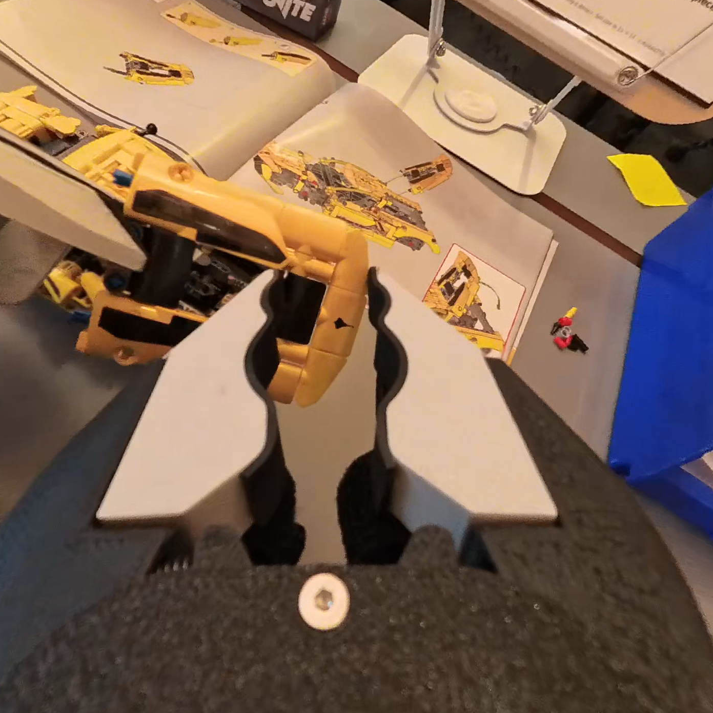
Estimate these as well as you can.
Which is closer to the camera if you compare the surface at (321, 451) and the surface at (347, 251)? The surface at (347, 251)
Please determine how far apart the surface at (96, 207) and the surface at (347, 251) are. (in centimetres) Approx. 8 centimeters
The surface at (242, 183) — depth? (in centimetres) Approx. 30 centimeters
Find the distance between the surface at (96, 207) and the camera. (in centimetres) Approx. 11 centimeters
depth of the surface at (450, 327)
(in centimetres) Approx. 11 centimeters
